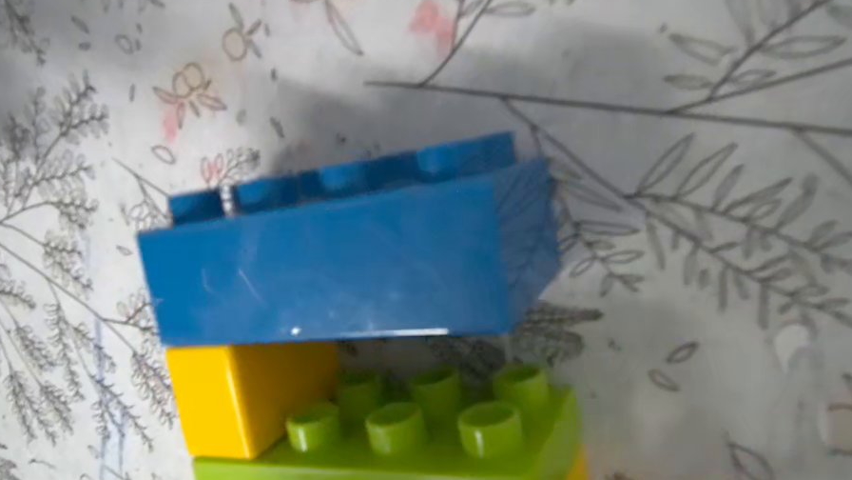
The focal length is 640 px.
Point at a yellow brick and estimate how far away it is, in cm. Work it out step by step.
Pixel: (240, 389)
Endpoints: (177, 405), (328, 397)
Span in pixels = sqrt((328 - 177)^2 + (405 - 397)^2) = 151 px
Actual span ≈ 2.7 cm
Depth = focal length * actual span / span in pixels = 640 * 2.7 / 151 = 11.4 cm
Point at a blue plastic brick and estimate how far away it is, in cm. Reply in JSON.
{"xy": [411, 242], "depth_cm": 8.5}
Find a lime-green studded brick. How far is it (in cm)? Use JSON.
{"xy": [423, 460], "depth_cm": 9.6}
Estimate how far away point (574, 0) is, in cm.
9.9
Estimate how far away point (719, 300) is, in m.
0.10
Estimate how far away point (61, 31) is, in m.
0.15
